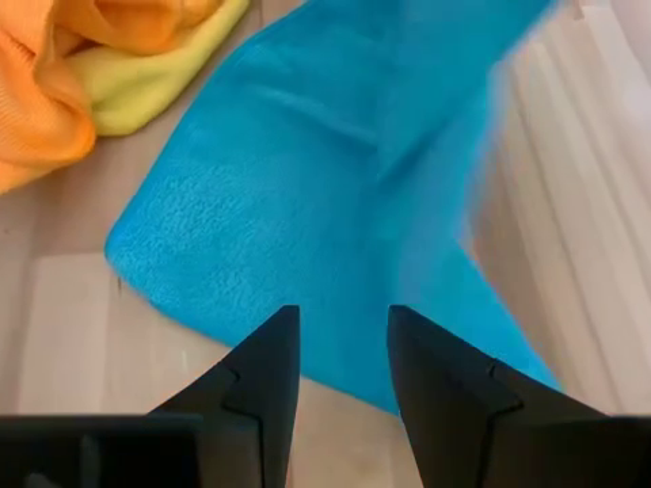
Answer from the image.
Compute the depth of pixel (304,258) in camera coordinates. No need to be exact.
Depth: 24 cm.
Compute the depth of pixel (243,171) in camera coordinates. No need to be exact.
Depth: 25 cm.
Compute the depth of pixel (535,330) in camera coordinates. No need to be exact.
Depth: 23 cm.
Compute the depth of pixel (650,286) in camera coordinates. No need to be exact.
Depth: 25 cm.
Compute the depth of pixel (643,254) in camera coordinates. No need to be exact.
Depth: 25 cm.
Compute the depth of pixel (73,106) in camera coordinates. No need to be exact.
Depth: 24 cm.
